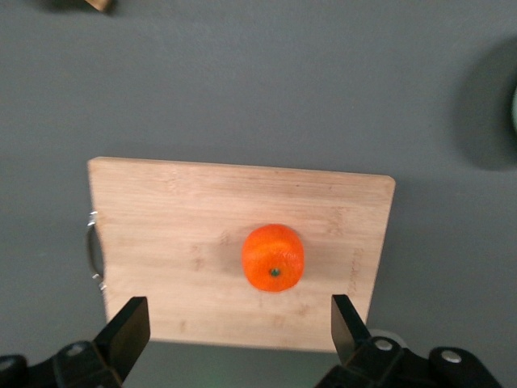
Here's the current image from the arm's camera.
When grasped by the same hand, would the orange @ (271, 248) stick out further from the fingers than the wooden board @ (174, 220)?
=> No
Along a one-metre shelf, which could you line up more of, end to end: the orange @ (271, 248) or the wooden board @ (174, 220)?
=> The orange
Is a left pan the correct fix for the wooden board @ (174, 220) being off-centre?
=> Yes
